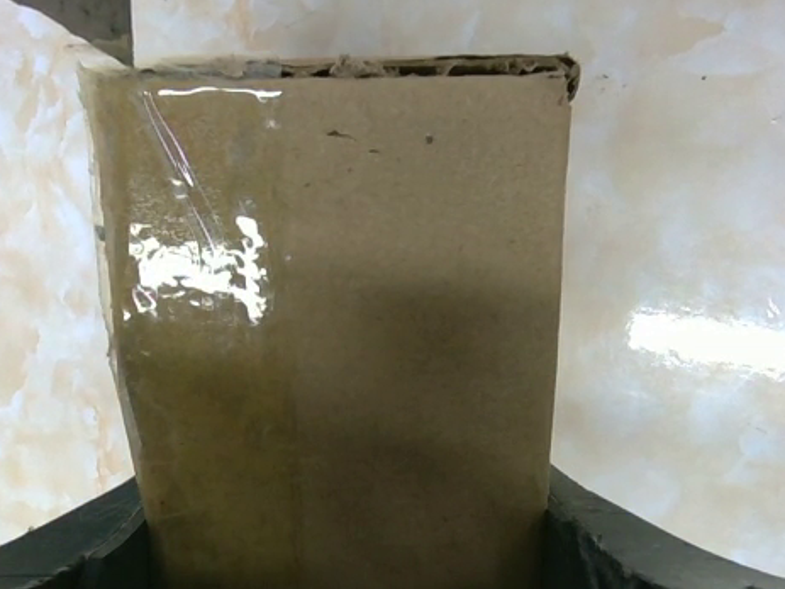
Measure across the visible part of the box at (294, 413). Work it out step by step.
Actual size ≈ 5.8 cm
Opposite edges: (126, 413), (551, 413)
Size in pixels = 551 − 126 = 425 px
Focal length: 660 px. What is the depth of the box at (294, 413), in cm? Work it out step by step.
Distance from the camera = focal length × actual size / size in pixels = 660 × 5.8 / 425 = 9.0 cm
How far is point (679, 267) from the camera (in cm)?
17.6
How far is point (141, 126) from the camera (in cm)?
8.2
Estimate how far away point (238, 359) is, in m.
0.088
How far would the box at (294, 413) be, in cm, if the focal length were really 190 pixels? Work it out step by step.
Distance from the camera = focal length × actual size / size in pixels = 190 × 5.8 / 425 = 2.6 cm
